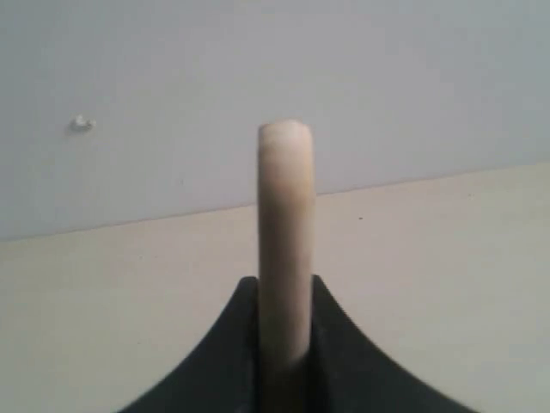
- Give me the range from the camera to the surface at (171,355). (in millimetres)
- 308 mm.
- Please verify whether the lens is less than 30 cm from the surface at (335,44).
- No.
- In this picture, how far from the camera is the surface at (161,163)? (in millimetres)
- 475 mm.
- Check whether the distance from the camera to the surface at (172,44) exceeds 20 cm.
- Yes.
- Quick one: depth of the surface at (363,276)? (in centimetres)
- 35.5 cm.
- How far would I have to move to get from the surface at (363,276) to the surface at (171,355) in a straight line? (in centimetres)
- 16.3 cm.
